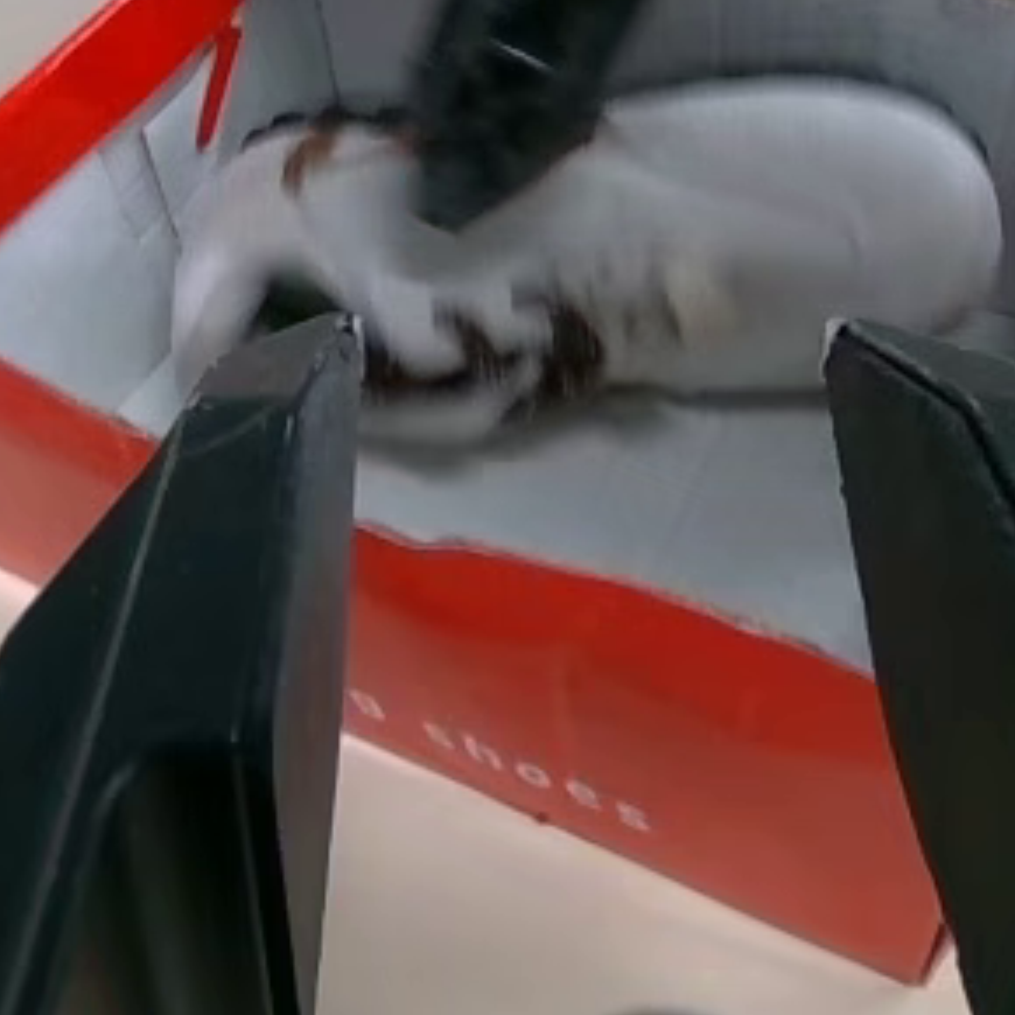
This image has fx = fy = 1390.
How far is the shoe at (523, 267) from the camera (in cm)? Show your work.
Real size: about 15.6 cm
Edge pixels: (171, 299), (997, 225)
Apparent size = sqrt((997 - 171)^2 + (299 - 225)^2) = 829 px
Distance = focal length * real size / apparent size = 1390 * 15.6 / 829 = 26.2 cm
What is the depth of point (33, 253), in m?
0.263
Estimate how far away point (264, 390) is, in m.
0.082
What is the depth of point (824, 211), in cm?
24.8
